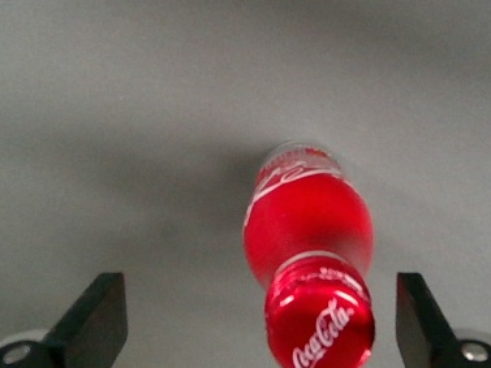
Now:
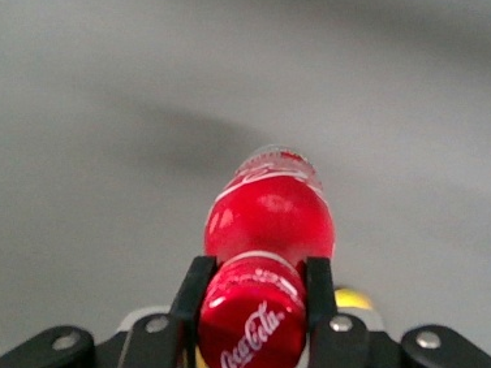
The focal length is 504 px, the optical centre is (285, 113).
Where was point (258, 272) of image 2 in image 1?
moved
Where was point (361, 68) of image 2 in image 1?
[128, 23]
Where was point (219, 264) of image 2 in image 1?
on the gripper
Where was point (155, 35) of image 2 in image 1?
out of view
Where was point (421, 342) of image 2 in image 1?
on the gripper
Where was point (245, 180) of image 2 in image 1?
moved
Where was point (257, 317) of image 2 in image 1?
moved
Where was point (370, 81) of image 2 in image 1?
[142, 44]
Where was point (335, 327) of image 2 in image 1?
on the gripper
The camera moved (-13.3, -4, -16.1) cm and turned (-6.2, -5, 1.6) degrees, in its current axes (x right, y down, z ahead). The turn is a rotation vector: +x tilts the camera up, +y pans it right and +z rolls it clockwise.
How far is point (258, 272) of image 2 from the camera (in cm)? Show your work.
Same point in image 1: it moved, so can't triangulate
Depth by eye: about 11.9 cm
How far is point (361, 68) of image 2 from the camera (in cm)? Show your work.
Same point in image 1: (128, 23)
Lens distortion: small
Corrected for the turn = (128, 23) rotated by (6.2, 5, -1.6) degrees = (169, -28)
Parallax in x = 169 - 361 = -192 px
Pixels from centre = 169 - 285 = -116 px
Depth = (focal length * move right - pixels from centre * move ahead) / parallax = (504 * (-13.3) - (-116) * (-16.1)) / (-192) = (-6703.2 - 1867.6) / (-192) = -8570.8 / (-192) = 44.6 cm
